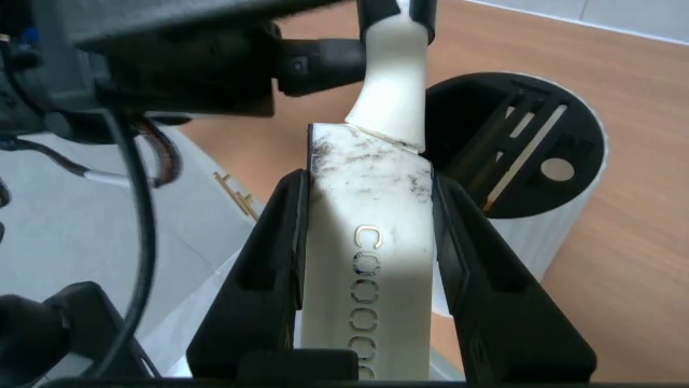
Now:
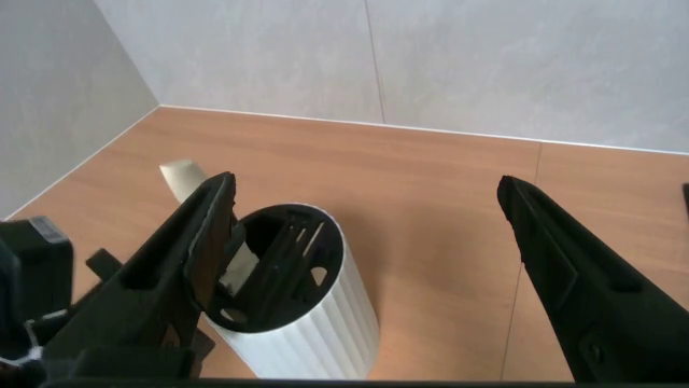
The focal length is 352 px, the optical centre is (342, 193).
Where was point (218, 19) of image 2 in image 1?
out of view
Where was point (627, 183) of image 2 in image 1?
out of view
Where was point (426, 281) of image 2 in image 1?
[611, 220]
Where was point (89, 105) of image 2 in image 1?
out of view
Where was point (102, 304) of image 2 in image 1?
on the gripper
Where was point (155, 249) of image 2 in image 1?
on the gripper
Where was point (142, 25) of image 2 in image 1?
out of view
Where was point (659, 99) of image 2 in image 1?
out of view
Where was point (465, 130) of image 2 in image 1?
out of view
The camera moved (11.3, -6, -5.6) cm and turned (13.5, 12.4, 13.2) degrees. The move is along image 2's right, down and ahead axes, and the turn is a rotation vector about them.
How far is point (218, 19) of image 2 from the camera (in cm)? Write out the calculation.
Same point in image 1: out of view, so can't triangulate
Estimated depth ≈ 81.4 cm
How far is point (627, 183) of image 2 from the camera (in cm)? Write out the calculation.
Same point in image 1: out of view, so can't triangulate
Estimated depth ≈ 58.1 cm
